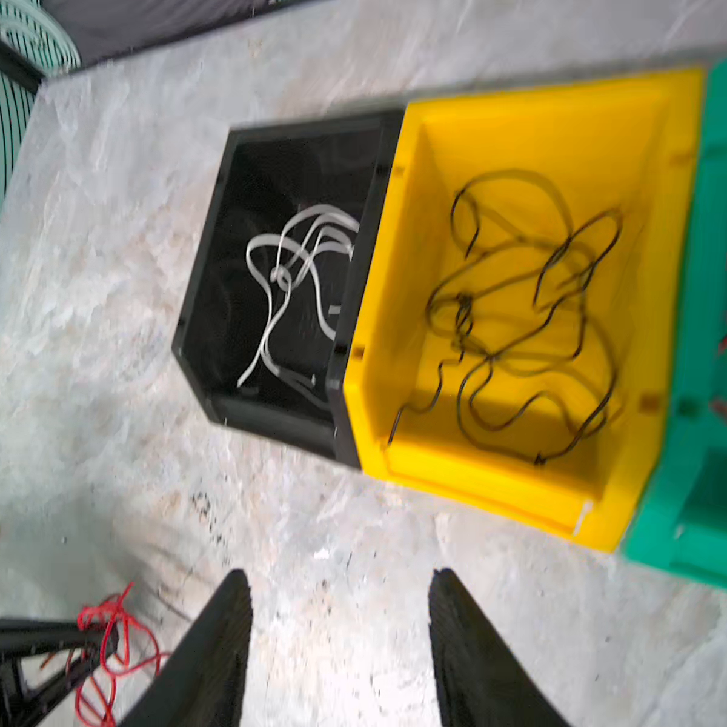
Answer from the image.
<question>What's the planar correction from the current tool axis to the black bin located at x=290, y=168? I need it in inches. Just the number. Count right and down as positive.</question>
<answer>-1.1, -2.8</answer>
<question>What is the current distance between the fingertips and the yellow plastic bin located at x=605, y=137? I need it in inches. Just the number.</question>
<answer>7.9</answer>
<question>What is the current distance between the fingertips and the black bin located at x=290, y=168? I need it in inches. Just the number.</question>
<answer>9.8</answer>
